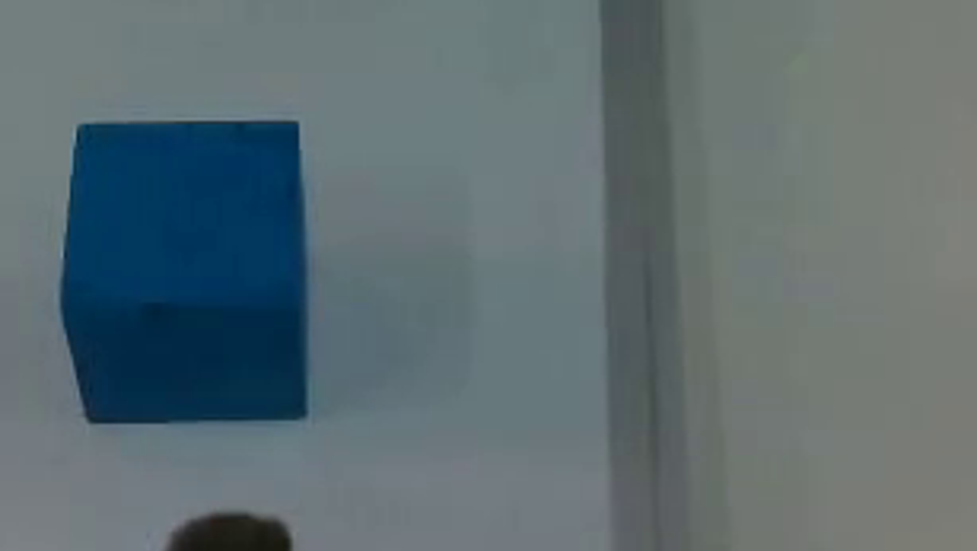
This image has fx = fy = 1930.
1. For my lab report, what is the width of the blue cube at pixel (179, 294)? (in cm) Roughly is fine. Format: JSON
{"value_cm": 5}
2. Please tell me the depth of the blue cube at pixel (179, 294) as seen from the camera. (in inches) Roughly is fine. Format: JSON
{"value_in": 15}
